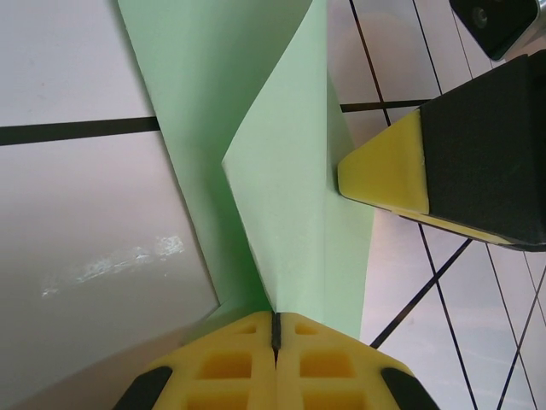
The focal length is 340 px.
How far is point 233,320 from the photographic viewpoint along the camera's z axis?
9.6 centimetres

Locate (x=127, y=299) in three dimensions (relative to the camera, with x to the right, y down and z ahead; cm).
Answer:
(-3.4, 2.2, 7.9)

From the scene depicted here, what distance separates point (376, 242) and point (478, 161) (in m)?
0.061

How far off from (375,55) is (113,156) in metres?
0.163

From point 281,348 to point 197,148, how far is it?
0.059 meters

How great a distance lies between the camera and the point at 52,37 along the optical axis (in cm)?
7.8

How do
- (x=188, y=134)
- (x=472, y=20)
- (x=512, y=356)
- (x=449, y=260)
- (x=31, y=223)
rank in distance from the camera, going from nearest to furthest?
(x=31, y=223) → (x=188, y=134) → (x=472, y=20) → (x=449, y=260) → (x=512, y=356)

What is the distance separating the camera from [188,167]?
96 millimetres

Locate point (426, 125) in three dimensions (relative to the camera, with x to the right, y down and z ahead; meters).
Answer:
(0.051, -0.027, 0.111)

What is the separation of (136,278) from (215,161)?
0.039 metres

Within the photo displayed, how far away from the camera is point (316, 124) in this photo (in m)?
0.105

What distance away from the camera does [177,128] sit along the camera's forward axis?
0.312 feet

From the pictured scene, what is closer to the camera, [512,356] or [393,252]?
[393,252]

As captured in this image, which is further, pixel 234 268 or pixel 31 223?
pixel 234 268

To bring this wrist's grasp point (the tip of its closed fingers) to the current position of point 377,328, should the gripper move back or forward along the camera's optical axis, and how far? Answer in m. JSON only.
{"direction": "forward", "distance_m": 0.048}

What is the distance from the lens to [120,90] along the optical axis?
0.286 ft

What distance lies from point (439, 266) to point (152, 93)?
17.8 centimetres

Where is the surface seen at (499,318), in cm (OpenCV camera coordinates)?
(16.7, 8.1, 24.5)

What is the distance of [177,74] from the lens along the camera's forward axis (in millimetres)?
97

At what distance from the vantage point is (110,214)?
3.15 inches

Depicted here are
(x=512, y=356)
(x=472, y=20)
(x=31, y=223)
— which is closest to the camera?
(x=31, y=223)

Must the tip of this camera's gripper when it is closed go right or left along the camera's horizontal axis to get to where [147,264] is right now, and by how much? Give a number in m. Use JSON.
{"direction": "left", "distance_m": 0.032}

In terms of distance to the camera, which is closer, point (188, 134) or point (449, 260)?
point (188, 134)

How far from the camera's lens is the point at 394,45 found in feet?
0.692

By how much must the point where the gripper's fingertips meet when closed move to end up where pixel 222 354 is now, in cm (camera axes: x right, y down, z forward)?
(-1.2, -0.3, -2.3)

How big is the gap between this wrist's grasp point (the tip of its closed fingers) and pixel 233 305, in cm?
1.4

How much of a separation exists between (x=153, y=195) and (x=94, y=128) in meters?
0.021
